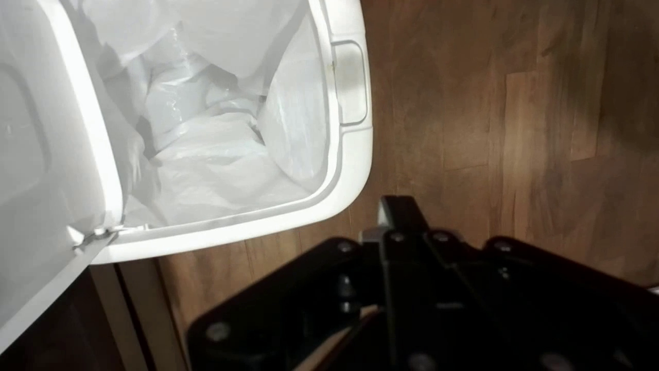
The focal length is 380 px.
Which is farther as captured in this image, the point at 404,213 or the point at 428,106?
the point at 428,106

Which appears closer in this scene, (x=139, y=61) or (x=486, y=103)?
(x=139, y=61)

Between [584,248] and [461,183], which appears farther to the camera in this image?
[584,248]

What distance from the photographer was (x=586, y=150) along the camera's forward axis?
1.260 meters

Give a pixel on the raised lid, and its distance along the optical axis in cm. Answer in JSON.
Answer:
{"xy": [41, 154], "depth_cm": 36.2}

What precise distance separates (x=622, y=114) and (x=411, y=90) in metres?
0.756

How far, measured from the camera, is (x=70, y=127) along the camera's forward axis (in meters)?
0.363

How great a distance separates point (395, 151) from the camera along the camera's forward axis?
3.637 ft

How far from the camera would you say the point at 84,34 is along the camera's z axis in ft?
1.138

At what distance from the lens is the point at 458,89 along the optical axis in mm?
1100

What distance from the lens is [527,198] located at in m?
1.263

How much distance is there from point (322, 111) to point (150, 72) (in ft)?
0.571

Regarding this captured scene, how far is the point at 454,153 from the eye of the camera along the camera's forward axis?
1.155m

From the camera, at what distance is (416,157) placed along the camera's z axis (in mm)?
1130

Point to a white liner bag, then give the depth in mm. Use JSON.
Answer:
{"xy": [216, 154], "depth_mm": 394}

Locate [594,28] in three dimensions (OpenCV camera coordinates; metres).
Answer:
(0.784, -0.473, 1.130)

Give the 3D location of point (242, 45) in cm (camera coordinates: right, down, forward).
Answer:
(-8.8, -14.0, 37.4)

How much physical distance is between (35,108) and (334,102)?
285mm

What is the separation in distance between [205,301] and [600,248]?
1.397 m
